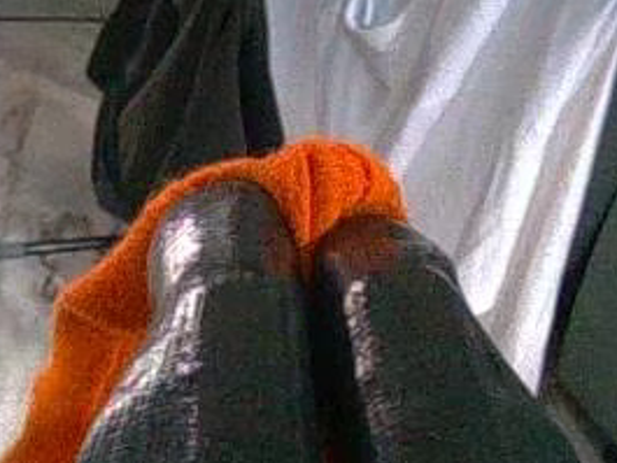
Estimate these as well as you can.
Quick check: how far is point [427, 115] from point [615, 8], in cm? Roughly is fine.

16

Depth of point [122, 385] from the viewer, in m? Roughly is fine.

0.07

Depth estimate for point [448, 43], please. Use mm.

748

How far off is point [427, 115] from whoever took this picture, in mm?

766

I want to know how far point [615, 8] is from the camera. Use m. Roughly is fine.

0.72

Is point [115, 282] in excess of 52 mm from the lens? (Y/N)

Y

